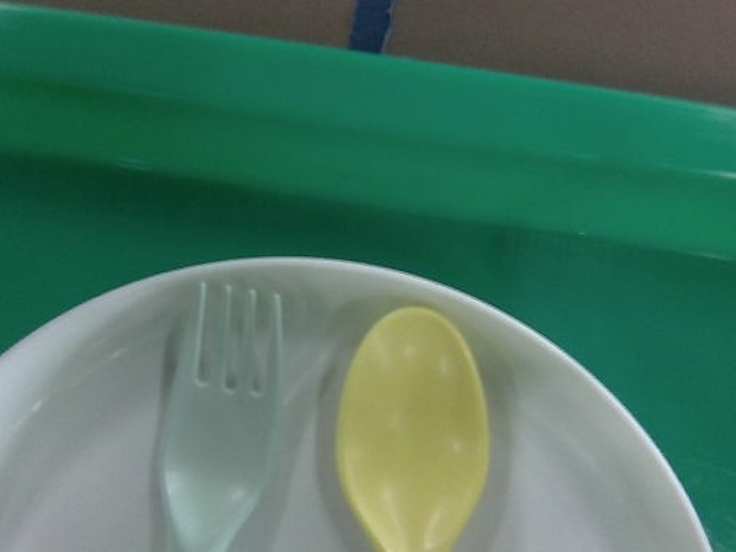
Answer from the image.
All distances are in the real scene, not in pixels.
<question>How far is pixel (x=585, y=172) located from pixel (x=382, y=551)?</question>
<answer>They're about 8.8 cm apart.</answer>
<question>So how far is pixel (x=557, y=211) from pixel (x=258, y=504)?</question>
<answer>Estimated: 9.3 cm.</answer>
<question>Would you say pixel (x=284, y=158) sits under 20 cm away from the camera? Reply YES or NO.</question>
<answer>YES</answer>
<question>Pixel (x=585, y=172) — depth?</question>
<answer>I'd estimate 13.3 cm.</answer>
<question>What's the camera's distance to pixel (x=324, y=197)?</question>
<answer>It's 15.9 cm away.</answer>
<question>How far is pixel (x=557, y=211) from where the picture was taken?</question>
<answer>It's about 15.1 cm away.</answer>
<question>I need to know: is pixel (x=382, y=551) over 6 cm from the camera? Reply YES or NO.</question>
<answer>YES</answer>
